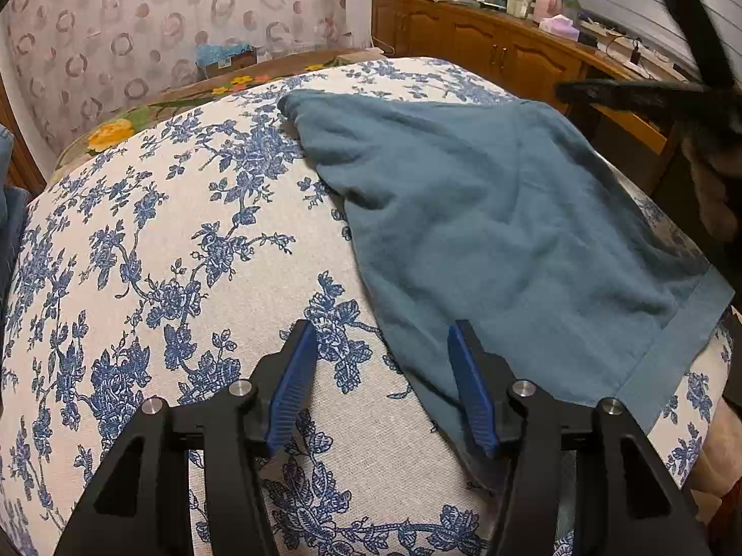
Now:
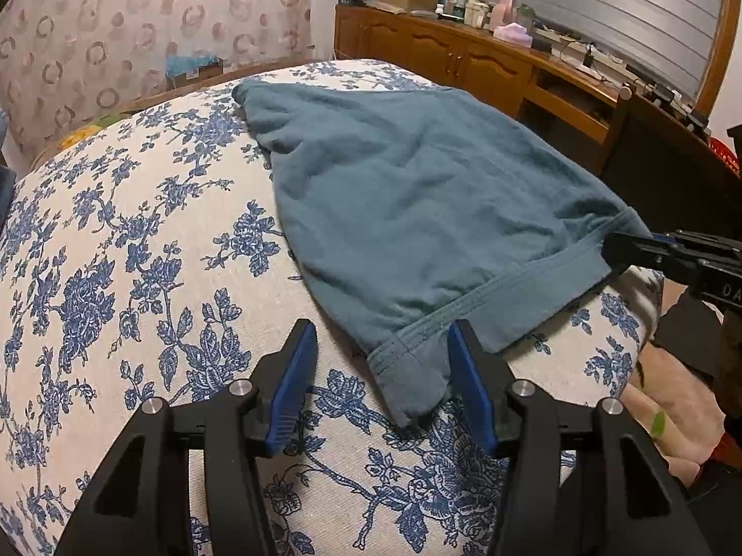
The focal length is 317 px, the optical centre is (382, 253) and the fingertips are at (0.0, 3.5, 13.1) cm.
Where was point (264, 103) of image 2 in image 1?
[323, 122]
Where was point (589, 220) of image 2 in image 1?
[689, 284]
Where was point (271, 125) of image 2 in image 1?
[336, 157]
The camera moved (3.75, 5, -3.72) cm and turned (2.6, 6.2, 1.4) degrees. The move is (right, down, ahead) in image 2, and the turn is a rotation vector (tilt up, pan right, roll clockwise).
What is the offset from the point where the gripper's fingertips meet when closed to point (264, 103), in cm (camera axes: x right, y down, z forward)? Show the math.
Same point in image 1: (323, 122)
Lens distortion: too large to triangulate
Depth by eye: about 24.1 cm
Right of the camera: about -10.3 cm
Down from the camera: about -13.2 cm
From the fingertips = (right, down, depth) - fingertips = (-10.3, -13.2, 24.1) - (0.0, 3.5, 13.1) = (-10.3, -16.7, 11.0) cm
Between the fingers? no
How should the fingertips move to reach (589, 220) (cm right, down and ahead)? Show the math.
Same point in image 1: (689, 284)
Lens distortion: too large to triangulate
Depth by eye: about 18.5 cm
Right of the camera: about 14.5 cm
Down from the camera: about -2.3 cm
From the fingertips = (right, down, depth) - fingertips = (14.5, -2.3, 18.5) - (0.0, 3.5, 13.1) = (14.5, -5.8, 5.4) cm
Between the fingers? no
